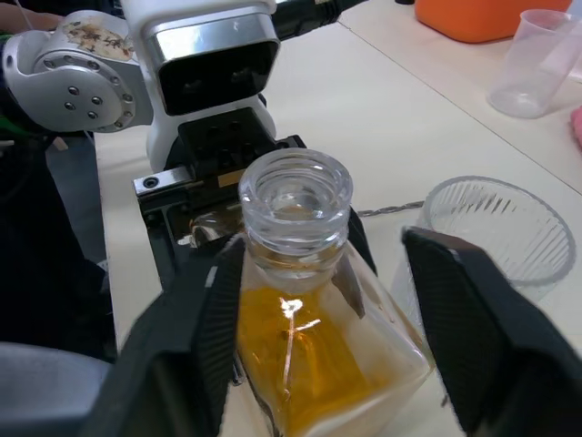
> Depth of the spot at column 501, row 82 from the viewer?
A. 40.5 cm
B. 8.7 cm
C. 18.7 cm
A.
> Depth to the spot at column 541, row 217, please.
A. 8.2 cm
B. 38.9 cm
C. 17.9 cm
C.
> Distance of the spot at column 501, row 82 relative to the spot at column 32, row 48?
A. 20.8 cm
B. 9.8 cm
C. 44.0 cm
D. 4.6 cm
C.
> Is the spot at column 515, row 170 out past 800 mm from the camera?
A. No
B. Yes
A.
